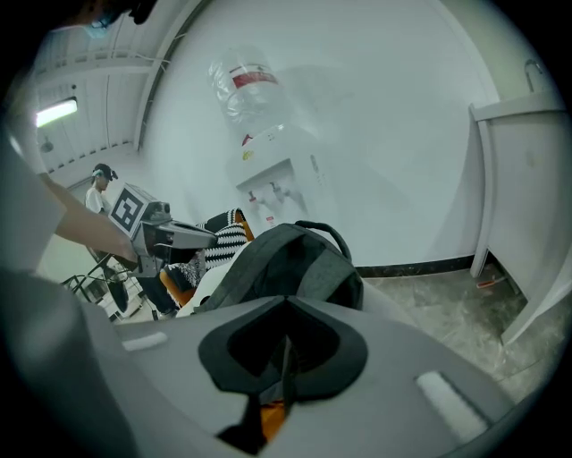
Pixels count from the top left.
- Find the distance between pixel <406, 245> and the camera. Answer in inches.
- Approx. 22.0 in
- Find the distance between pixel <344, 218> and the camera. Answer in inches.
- Approx. 26.3 in
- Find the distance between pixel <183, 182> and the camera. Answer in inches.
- Approx. 50.5 in
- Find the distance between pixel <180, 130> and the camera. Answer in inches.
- Approx. 38.6 in
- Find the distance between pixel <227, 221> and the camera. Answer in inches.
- Approx. 40.9 in
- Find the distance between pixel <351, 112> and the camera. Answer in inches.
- Approx. 17.2 in
